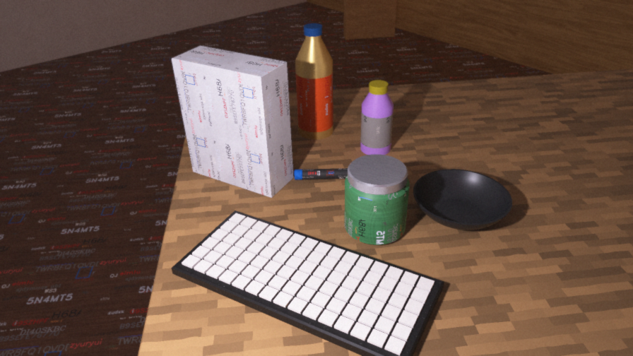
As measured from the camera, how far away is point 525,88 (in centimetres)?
105.3

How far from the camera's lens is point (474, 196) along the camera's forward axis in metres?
0.719

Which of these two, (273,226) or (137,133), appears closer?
(273,226)

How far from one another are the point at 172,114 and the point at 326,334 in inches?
97.69

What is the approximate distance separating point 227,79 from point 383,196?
0.262 metres

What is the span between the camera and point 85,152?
8.043 ft

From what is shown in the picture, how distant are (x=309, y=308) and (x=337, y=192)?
246 millimetres

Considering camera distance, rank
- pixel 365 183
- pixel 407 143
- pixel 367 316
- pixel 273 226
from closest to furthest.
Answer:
pixel 367 316 → pixel 365 183 → pixel 273 226 → pixel 407 143

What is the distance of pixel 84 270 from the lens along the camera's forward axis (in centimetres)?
175.6

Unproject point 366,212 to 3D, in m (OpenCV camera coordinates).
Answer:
(0.062, 0.044, 0.616)

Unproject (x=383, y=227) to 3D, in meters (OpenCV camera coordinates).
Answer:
(0.085, 0.062, 0.625)

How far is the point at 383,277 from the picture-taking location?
57.9cm

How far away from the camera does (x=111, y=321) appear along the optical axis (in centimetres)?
155.9

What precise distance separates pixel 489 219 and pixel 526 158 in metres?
0.203

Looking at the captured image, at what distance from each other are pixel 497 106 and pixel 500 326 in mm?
567

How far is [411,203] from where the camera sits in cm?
72.2

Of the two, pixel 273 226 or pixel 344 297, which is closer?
pixel 344 297

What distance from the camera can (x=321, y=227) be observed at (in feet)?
2.238

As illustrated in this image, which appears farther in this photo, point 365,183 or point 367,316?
point 365,183

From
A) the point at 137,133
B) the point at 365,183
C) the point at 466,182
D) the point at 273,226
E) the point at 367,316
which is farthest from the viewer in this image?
the point at 137,133

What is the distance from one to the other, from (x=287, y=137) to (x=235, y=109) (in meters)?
0.092

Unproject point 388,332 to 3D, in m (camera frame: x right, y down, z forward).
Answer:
(0.075, 0.159, 0.510)

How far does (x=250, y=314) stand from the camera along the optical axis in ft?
1.823
